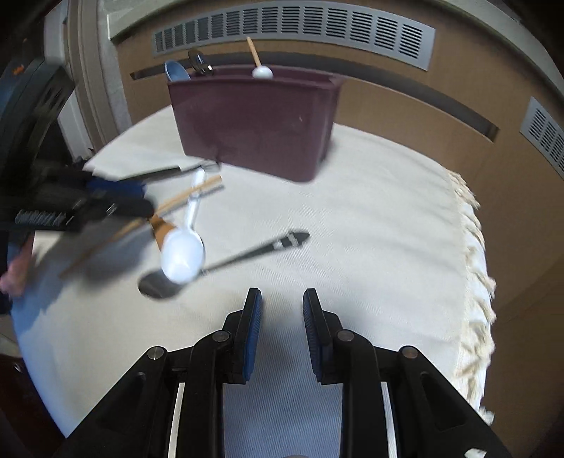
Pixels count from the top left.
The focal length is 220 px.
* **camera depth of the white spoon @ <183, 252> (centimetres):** 15
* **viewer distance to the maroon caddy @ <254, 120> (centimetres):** 18
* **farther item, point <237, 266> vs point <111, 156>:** point <111, 156>
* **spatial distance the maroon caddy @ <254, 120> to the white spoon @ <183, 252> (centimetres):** 13
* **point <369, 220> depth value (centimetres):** 19
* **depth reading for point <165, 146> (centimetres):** 26
